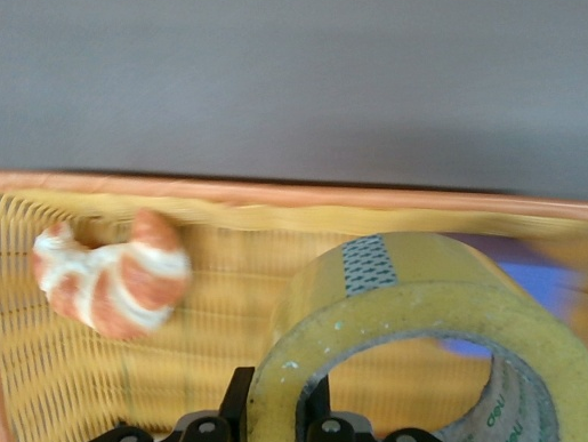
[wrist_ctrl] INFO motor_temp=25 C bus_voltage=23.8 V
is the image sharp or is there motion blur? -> Some motion blur, especially on the basket.
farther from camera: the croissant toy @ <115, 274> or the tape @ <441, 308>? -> The croissant toy.
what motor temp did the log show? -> 25 C
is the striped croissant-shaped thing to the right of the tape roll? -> No, it's to the left of the tape roll.
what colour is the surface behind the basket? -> It's grey.
